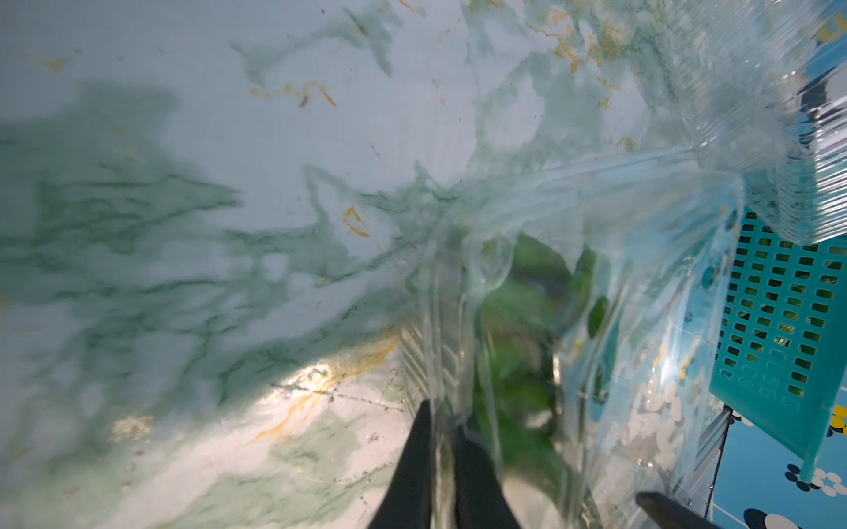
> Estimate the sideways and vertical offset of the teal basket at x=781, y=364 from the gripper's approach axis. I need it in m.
The gripper should go 0.283 meters to the right and 0.104 meters down.
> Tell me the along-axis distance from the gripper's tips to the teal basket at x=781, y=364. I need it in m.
Around 0.114 meters forward.
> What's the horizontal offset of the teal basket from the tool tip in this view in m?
0.283 meters to the right.
